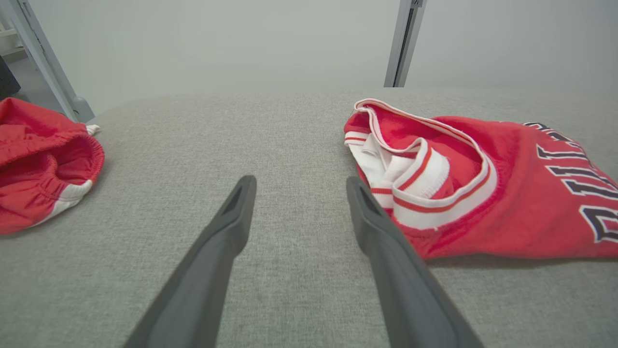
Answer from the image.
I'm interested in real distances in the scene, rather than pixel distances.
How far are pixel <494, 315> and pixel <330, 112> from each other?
26.5 cm
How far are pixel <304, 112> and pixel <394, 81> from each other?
52.1 cm
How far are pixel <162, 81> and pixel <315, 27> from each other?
49.6 cm
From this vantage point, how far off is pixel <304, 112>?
33.2 cm
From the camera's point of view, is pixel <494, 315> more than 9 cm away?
Yes
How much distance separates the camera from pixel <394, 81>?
73.4 cm
